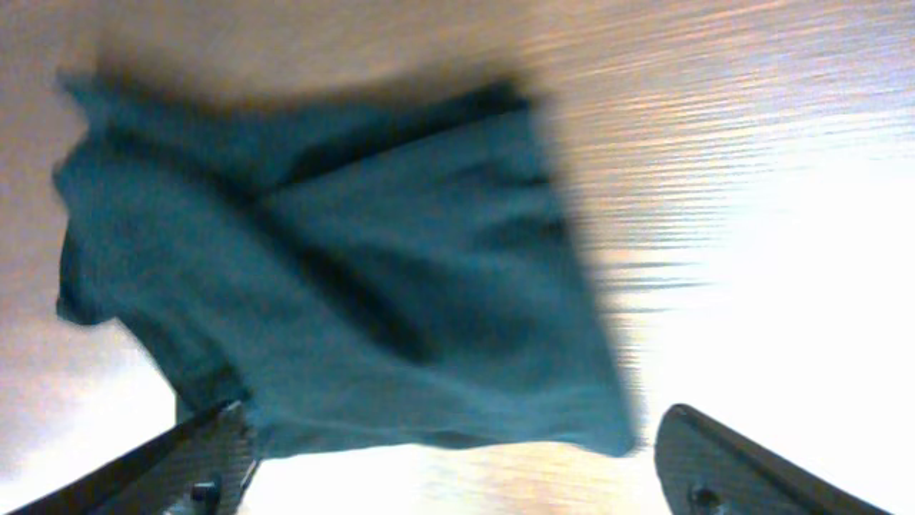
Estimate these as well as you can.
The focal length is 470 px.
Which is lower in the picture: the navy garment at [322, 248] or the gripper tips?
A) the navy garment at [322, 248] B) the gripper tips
B) the gripper tips

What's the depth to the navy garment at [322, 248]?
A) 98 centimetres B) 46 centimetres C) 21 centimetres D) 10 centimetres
C) 21 centimetres

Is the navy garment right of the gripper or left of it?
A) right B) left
B) left

